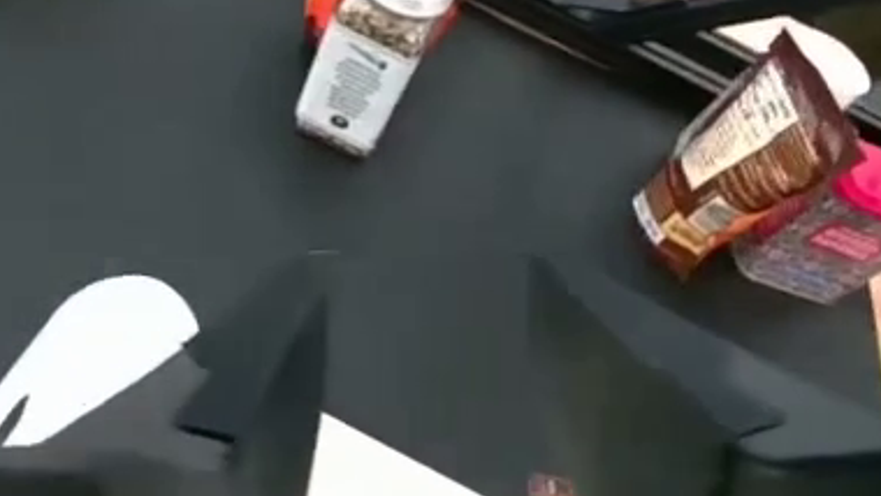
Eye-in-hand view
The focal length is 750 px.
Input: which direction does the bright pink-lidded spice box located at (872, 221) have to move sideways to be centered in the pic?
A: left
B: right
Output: A
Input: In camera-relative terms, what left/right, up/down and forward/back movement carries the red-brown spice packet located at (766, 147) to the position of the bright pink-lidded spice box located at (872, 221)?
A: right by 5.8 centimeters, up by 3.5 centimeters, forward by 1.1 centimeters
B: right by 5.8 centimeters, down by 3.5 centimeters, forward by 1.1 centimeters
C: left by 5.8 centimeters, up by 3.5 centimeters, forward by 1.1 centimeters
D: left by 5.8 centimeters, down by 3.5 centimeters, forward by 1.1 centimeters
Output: B
